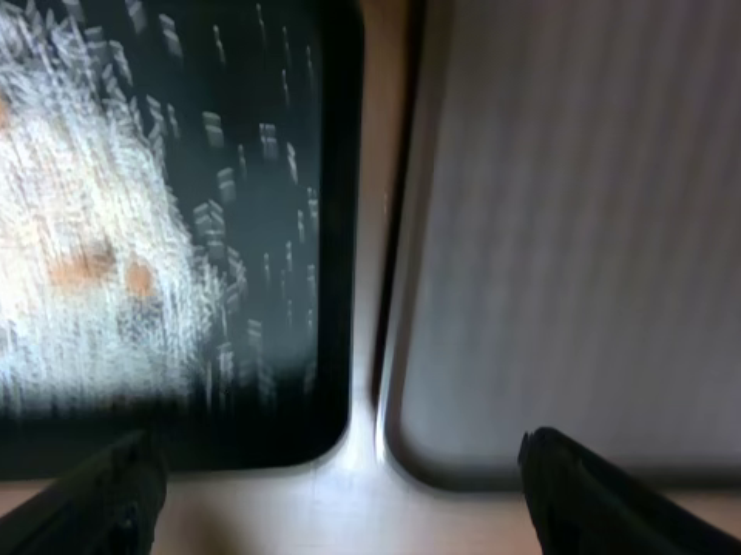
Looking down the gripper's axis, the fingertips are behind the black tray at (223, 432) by 0.096 meters.
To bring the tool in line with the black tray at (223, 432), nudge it left.
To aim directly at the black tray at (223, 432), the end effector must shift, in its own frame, down.
